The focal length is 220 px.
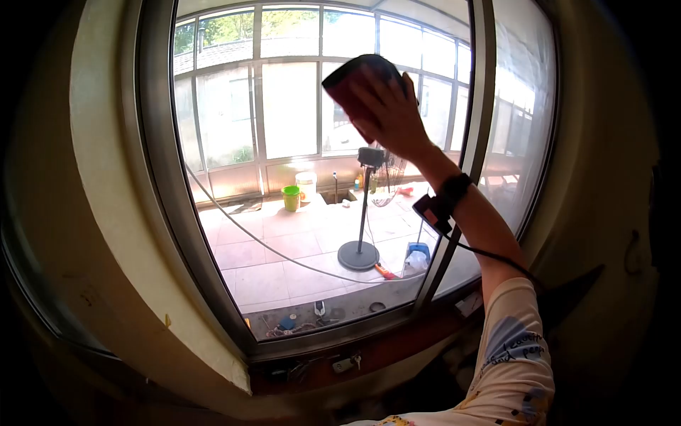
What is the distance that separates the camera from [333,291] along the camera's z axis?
1.77 m

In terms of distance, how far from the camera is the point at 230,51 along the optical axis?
421.6 centimetres

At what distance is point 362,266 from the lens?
2108 millimetres

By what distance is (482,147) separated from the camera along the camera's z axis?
35.8cm

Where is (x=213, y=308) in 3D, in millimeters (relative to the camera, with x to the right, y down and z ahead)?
(-277, 215, 419)

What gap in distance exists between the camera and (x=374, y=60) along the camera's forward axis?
0.824 ft

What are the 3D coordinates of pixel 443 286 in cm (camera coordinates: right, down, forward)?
(44.0, 28.5, 75.9)

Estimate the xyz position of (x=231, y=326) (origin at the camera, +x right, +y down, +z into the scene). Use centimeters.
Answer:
(-26.2, 28.5, 46.4)

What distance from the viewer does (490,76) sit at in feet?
0.91

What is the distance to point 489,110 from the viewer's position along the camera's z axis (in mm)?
320

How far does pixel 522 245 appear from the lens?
29.43 inches

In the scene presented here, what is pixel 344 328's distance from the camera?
619mm
